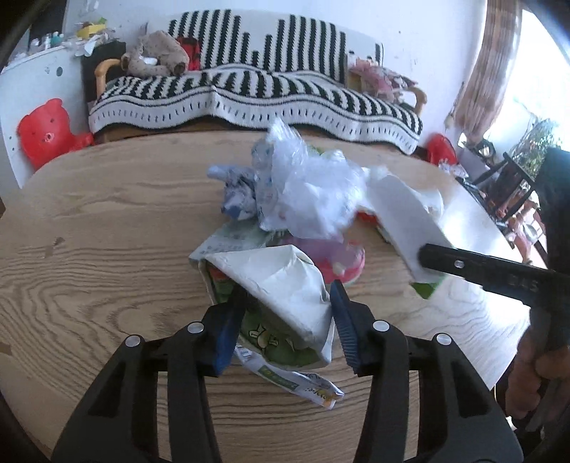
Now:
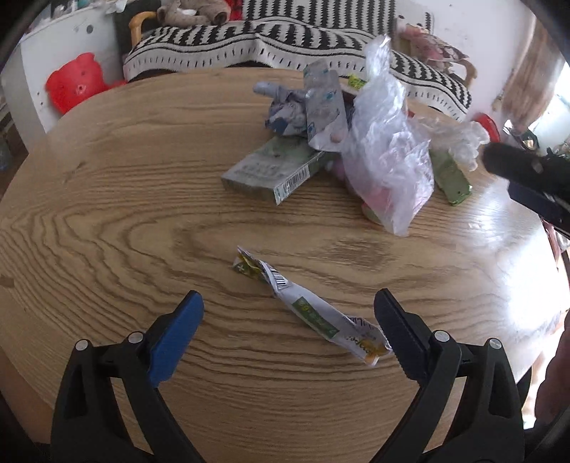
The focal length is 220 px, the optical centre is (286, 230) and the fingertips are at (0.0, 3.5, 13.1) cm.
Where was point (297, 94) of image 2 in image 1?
[246, 177]
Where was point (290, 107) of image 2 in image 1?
[242, 192]
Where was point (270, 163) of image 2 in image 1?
[231, 244]
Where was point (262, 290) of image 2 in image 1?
[232, 361]
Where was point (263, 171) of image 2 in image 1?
[226, 250]
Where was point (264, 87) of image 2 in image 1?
[216, 171]
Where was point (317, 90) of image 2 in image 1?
[262, 172]
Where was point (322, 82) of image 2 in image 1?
[266, 163]
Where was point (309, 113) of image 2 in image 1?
[257, 197]
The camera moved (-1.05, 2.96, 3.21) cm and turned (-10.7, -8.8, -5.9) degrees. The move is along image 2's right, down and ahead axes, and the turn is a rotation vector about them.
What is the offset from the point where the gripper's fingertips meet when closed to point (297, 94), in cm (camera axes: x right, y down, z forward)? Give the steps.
Match in image 1: (246, 177)
Lens distortion: too large to triangulate
Estimated depth ≈ 17.4 cm
Right of the camera ≈ 1.0 cm
Down from the camera ≈ -12.5 cm
Offset = (right, down, depth) - fingertips = (1.0, -12.5, 17.4) - (0.0, 3.5, 13.1) = (1.0, -16.0, 4.3) cm
If I closed now, would that point be between the fingertips? no
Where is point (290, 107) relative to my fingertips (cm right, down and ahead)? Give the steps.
Match in image 1: (242, 192)
Lens distortion: too large to triangulate
Estimated depth ≈ 16.7 cm
Right of the camera ≈ 0.4 cm
Down from the camera ≈ -10.6 cm
Offset = (right, down, depth) - fingertips = (0.4, -10.6, 16.7) - (0.0, 3.5, 13.1) = (0.4, -14.1, 3.6) cm
If I closed now, would that point be between the fingertips? no
